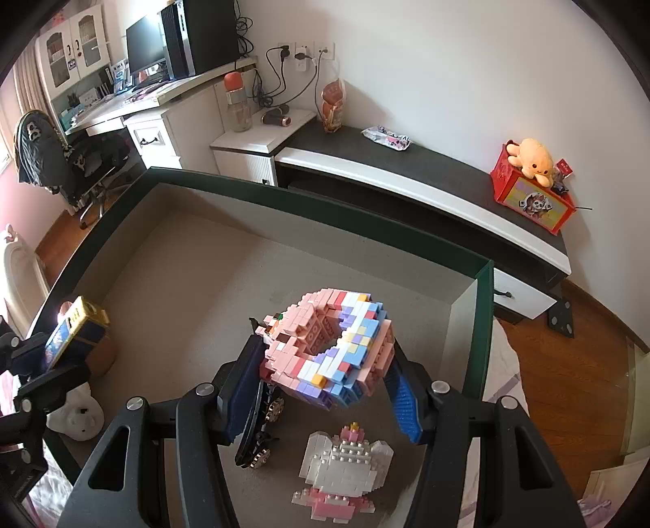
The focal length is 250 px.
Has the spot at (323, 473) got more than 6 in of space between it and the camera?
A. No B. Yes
A
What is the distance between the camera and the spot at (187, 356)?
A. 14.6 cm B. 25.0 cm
A
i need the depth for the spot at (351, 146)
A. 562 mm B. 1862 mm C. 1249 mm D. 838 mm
D
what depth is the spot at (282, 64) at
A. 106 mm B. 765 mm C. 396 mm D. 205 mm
B
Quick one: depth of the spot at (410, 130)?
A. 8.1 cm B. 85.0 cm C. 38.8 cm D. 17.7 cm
B
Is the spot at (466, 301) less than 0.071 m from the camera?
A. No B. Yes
A
